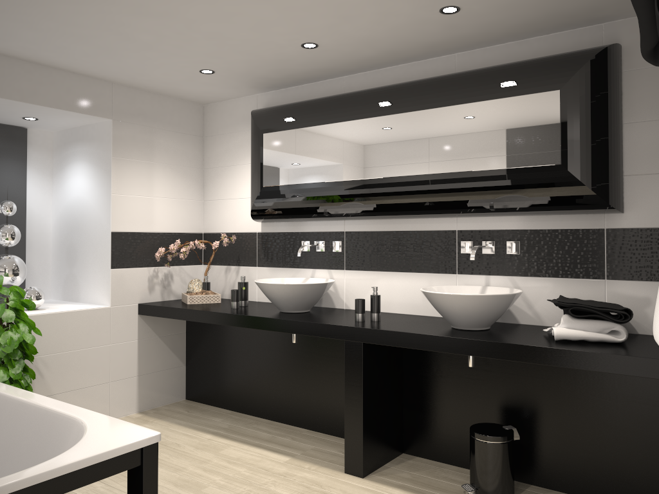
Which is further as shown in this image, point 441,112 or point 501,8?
point 441,112

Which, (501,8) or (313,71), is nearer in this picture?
(501,8)

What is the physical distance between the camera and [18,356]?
11.0 feet

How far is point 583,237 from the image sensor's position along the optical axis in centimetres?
316

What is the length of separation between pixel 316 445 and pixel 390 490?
31.0 inches

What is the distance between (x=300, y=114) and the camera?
4055mm

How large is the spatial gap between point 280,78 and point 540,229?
2.13 m

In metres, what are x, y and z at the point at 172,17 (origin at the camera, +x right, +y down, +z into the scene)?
(-0.84, -1.13, 3.04)

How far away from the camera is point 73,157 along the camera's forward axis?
15.0ft

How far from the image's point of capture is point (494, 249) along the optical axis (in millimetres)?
3444

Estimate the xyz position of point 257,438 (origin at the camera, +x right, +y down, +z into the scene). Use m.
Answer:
(-0.49, 1.42, 3.86)

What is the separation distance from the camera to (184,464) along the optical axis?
3.42 metres

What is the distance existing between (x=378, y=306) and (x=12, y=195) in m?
3.05

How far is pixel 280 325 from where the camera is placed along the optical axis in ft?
11.7

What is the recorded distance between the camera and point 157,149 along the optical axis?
461cm

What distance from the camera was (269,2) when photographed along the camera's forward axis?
2.85 metres

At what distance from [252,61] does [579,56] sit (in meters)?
2.00

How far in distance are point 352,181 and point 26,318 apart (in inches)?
86.8

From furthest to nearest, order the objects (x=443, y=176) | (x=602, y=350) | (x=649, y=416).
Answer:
(x=443, y=176) → (x=649, y=416) → (x=602, y=350)

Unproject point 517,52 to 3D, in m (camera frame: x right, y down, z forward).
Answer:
(1.12, -1.05, 3.40)

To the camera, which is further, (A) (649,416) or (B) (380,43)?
(B) (380,43)

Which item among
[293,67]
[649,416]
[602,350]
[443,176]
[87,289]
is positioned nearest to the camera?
[602,350]

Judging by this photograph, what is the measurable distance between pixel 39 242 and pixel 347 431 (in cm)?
303
